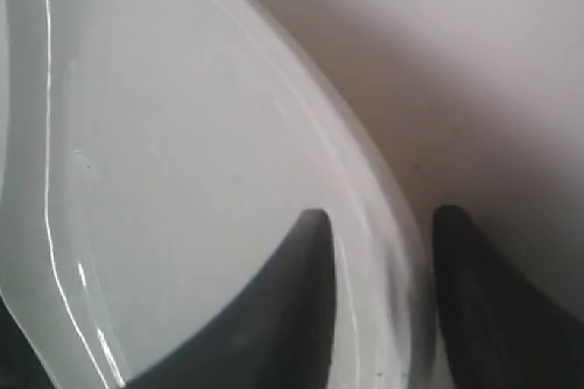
what sideways move puts the gripper in line with the large white rounded-square plate seen at (x=176, y=168) in inches? Write numbers in words.
Answer:
three inches left
What forward advance puts the fingertips level with the large white rounded-square plate seen at (x=176, y=168) in inches? Write numbers in words.
Answer:
three inches
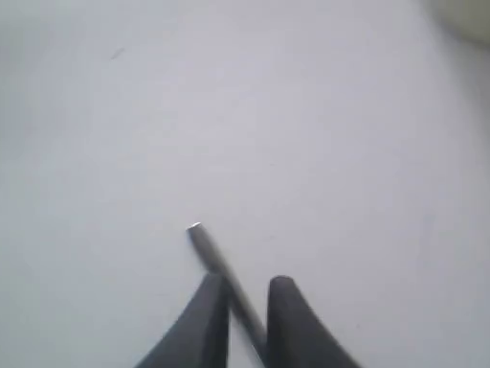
what sideways move puts the gripper in line with the knife handle seen at (x=209, y=248) in inches? Write numbers in words.
Answer:
one inch left
What forward advance puts the fingertips level with the knife handle seen at (x=209, y=248) in inches? Write numbers in words.
Answer:
six inches
